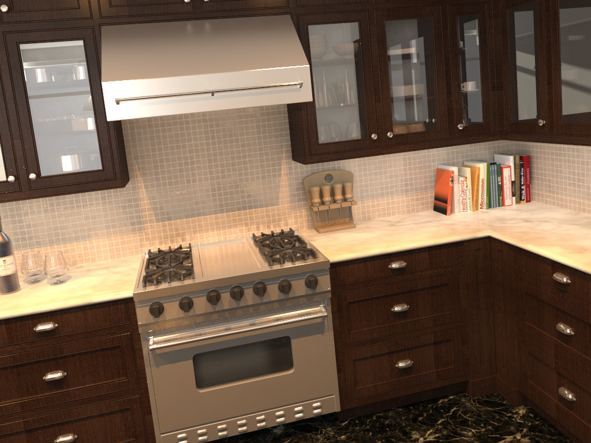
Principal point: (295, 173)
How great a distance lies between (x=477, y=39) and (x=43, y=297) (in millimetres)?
2619

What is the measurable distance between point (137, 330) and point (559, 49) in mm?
2402

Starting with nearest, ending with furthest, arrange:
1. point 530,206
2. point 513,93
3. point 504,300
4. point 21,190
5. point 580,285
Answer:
point 580,285, point 21,190, point 504,300, point 513,93, point 530,206

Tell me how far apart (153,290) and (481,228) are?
5.60 ft

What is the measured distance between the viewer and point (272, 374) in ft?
8.22

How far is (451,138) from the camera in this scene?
2.92 m

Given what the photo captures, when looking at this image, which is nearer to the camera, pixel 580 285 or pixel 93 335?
pixel 580 285

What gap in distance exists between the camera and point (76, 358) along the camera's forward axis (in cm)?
229

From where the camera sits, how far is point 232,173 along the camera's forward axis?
117 inches

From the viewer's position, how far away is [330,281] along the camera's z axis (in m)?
2.52

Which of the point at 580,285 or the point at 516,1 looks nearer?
the point at 580,285

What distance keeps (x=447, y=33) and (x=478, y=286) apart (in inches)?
54.9

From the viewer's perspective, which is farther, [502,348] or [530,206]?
[530,206]

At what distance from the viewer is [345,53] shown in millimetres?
2735

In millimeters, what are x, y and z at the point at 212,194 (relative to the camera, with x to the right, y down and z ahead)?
(-479, 123, 2947)

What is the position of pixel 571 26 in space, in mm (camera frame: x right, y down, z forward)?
(1290, -686, 2385)

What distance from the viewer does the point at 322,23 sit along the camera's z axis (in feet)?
8.80

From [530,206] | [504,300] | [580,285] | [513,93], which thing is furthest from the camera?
[530,206]

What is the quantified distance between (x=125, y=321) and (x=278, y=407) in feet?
2.85

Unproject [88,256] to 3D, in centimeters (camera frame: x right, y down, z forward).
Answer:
(-115, 46, 283)

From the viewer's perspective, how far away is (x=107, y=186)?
2.53 meters

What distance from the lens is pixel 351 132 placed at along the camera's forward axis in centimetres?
279

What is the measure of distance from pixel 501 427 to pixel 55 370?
2128 mm
